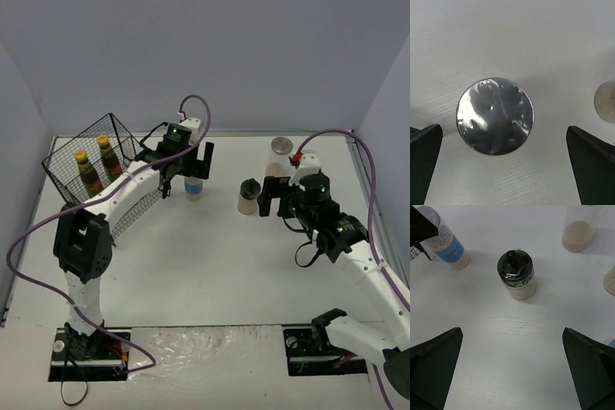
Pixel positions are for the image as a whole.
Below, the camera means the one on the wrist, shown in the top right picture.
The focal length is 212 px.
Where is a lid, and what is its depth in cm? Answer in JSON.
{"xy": [494, 116], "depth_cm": 14.7}
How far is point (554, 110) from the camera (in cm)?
30.3
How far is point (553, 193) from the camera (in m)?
0.304
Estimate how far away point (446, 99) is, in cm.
28.9
